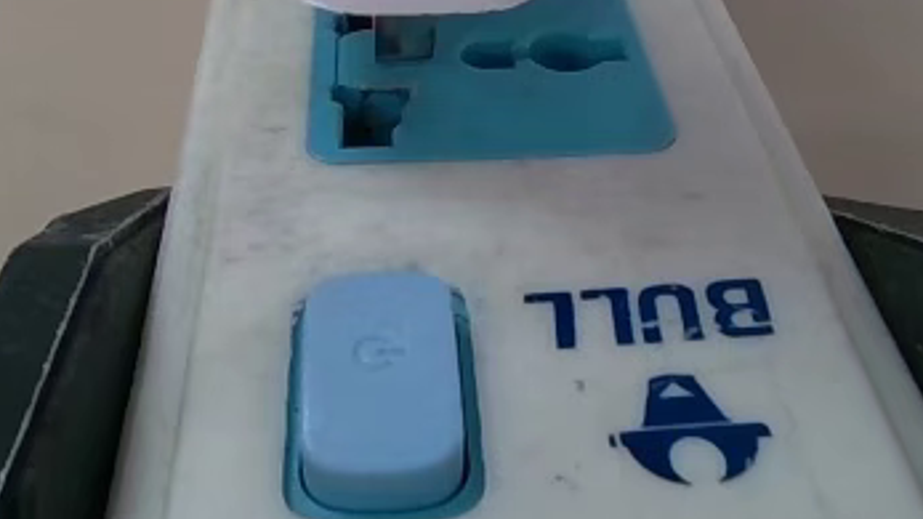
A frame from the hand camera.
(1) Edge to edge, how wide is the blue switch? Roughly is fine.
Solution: 0.01 metres
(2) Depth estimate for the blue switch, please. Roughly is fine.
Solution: 0.07 metres
